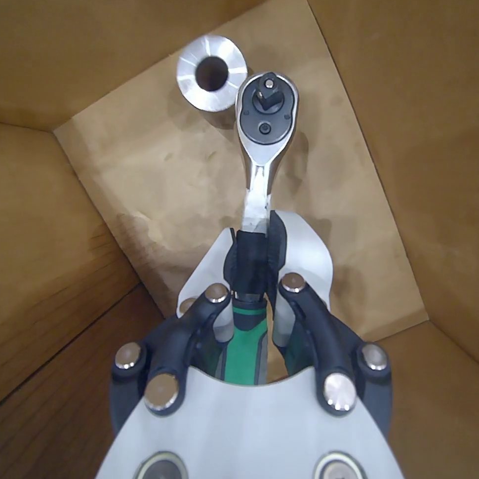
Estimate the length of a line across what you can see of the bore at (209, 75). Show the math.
Physical span ≈ 2.1 cm
Edge pixels: (201, 88), (221, 59)
Span in pixels = √((221 − 201)² + (88 − 59)²) = 35 px
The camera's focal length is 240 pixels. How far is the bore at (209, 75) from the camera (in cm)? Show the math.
Depth = focal length × physical span ÷ span in pixels = 240 × 2.1 ÷ 35 = 14.4 cm
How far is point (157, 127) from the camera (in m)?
0.186
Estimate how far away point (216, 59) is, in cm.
13.6
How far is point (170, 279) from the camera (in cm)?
21.1
